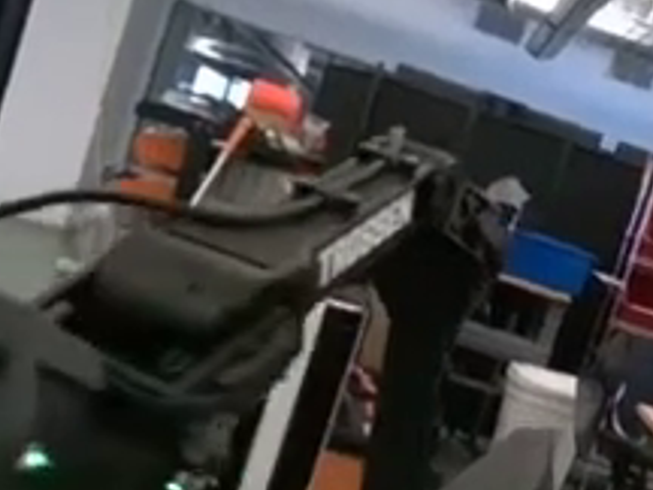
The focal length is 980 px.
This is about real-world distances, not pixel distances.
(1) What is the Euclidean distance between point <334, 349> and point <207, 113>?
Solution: Measured point to point, point <334, 349> and point <207, 113> are 0.70 meters apart.
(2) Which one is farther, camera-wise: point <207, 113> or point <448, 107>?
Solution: Between point <207, 113> and point <448, 107>, the more distant from the lens is point <448, 107>.
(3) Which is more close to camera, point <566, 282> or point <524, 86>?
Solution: Of the two, point <566, 282> and point <524, 86>, the one nearest the camera is point <566, 282>.
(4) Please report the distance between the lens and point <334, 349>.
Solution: The camera is separated from point <334, 349> by 2.43 meters.
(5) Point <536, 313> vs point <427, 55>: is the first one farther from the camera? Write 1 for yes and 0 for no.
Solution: 0
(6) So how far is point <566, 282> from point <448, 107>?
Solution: A straight line from point <566, 282> to point <448, 107> would be 1.04 meters long.
